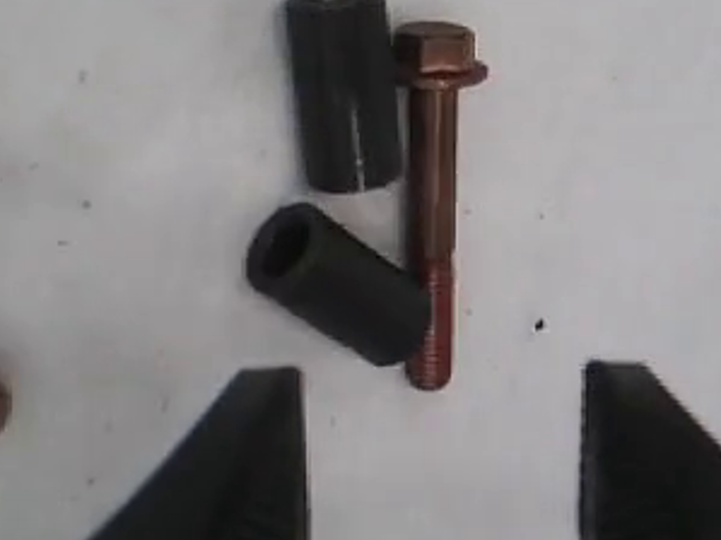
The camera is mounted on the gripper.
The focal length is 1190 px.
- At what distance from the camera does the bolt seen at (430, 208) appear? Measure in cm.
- 22.7 centimetres
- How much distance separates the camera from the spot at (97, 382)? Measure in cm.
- 20.1 centimetres
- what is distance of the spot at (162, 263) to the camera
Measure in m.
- 0.203 metres
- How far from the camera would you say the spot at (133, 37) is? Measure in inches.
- 7.4 inches
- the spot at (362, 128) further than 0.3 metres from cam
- Nope
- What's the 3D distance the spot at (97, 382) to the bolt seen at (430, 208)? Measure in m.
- 0.069 metres
